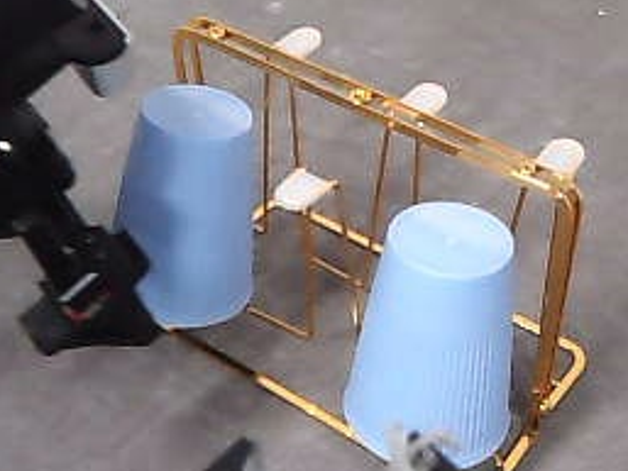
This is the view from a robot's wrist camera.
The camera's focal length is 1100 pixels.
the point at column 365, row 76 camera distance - 80 cm
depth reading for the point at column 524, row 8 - 86 cm
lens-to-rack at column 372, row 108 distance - 50 cm
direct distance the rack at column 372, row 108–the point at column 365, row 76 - 30 cm
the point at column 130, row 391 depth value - 60 cm
